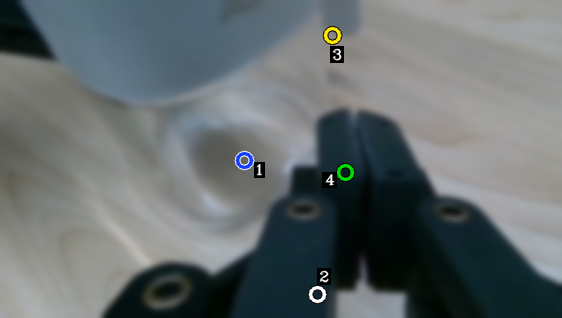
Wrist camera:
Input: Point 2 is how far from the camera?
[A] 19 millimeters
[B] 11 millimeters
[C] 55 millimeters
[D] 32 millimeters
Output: C
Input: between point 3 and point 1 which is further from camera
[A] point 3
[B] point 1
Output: A
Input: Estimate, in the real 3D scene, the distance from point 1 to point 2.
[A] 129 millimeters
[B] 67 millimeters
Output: A
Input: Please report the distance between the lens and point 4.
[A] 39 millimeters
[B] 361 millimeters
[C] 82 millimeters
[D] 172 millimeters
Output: C
